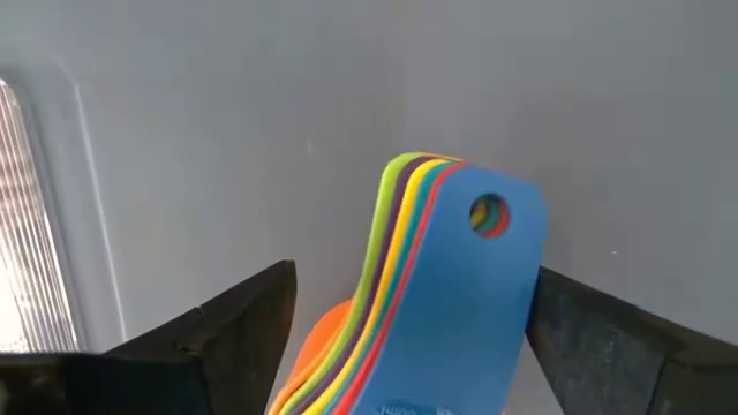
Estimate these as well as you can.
What distance separates pixel (49, 144) from the camera? Reply in plain English.

The distance from the camera to pixel (49, 144) is 15.0cm.

How far are pixel (479, 340) and pixel (53, 35) from each other? Reply in plain English.

Between pixel (479, 340) and pixel (53, 35), the distance is 18.2cm.

Which is more close to camera, pixel (479, 340) or pixel (600, 253)? Reply in plain English.

Looking at pixel (479, 340) and pixel (600, 253), what sits nearer the lens is pixel (479, 340).

Which object lies further away from the lens, pixel (290, 356) or pixel (501, 108)? Reply in plain English.

When pixel (290, 356) and pixel (501, 108) are compared by camera distance, the farther is pixel (290, 356).

What is the direct line distance between pixel (600, 253) and pixel (49, 144)? Reply in plain English.

Going straight from pixel (600, 253) to pixel (49, 144) covers 22.8cm.

Can you tell how far pixel (53, 35) is from the camera? Reply in plain English.

The z-distance from the camera to pixel (53, 35) is 13.9cm.

What depth would a depth sensor at the camera report for pixel (170, 144)? Reply in plain English.

Pixel (170, 144) has a depth from the camera of 14.8cm.

I'd like to know the distance between pixel (501, 108) and pixel (170, 144). Reply in plain English.

The vector from pixel (501, 108) to pixel (170, 144) has a length of 12.9cm.

